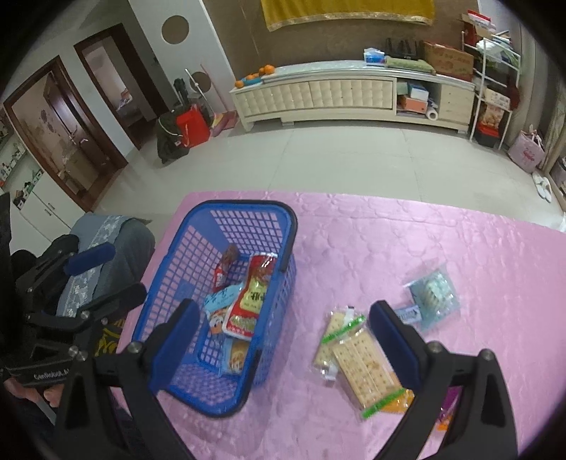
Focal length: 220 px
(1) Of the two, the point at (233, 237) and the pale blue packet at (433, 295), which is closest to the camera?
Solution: the pale blue packet at (433, 295)
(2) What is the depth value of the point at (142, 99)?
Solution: 2261 millimetres
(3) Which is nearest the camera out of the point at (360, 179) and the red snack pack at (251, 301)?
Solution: the red snack pack at (251, 301)
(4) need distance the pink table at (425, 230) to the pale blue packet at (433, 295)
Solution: 136 millimetres
